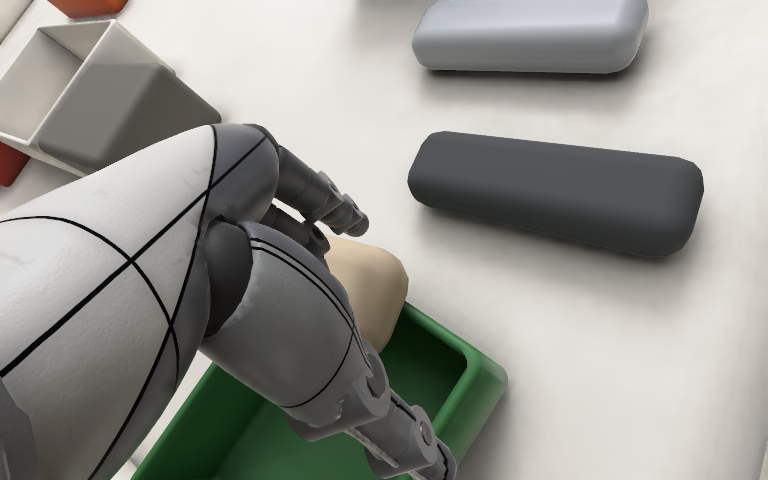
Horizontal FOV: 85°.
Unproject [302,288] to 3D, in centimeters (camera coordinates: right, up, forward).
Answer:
(-1.7, -1.0, 8.9)

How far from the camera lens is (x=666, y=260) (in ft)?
0.983

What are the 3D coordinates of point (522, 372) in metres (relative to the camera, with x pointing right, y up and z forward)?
(0.103, -0.099, 0.312)

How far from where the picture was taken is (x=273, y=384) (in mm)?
93

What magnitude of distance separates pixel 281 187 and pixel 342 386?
77 millimetres

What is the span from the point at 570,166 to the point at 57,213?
1.016ft

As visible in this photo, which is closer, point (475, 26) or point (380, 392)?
point (380, 392)

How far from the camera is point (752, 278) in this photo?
0.274 m

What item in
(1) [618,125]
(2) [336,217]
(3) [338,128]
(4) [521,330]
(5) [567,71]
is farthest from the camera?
(3) [338,128]

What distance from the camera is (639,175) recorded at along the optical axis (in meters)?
0.282

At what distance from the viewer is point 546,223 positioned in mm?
313

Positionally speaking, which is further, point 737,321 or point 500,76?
point 500,76

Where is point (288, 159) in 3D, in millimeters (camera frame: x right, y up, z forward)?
(-33, 28, 145)

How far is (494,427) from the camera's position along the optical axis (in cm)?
30.5

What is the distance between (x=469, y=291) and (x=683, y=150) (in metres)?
0.198

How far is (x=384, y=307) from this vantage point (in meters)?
0.242

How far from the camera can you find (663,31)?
14.60 inches

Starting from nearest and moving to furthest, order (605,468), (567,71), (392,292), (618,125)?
1. (392,292)
2. (605,468)
3. (618,125)
4. (567,71)

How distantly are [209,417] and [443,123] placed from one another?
1.156 ft

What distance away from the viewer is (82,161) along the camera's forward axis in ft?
1.694

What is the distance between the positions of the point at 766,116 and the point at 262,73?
0.589 m

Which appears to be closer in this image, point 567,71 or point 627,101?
point 627,101

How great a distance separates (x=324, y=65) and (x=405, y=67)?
13.3 cm
